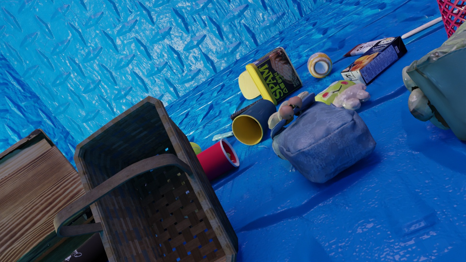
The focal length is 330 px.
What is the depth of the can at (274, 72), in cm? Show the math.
Edge pixels: (262, 56), (285, 97)
Physical size ≈ 13.2 cm
Apparent size = sqrt((285 - 262)^2 + (97 - 56)^2) = 47 px
Distance from the camera = focal length * physical size / apparent size = 330 * 13.2 / 47 = 92.7 cm
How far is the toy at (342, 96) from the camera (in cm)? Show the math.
Edge pixels: (314, 98), (370, 96)
Physical size ≈ 10.7 cm
Apparent size = sqrt((370 - 314)^2 + (98 - 96)^2) = 56 px
Distance from the camera = focal length * physical size / apparent size = 330 * 10.7 / 56 = 63.1 cm
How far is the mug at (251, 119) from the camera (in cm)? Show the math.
Edge pixels: (265, 99), (242, 143)
Physical size ≈ 12.0 cm
Apparent size = sqrt((265 - 242)^2 + (143 - 99)^2) = 50 px
Distance from the camera = focal length * physical size / apparent size = 330 * 12.0 / 50 = 79.2 cm
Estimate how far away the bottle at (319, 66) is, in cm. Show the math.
Edge pixels: (319, 52), (319, 78)
Physical size ≈ 7.2 cm
Apparent size = 78 - 52 = 26 px
Distance from the camera = focal length * physical size / apparent size = 330 * 7.2 / 26 = 91.4 cm
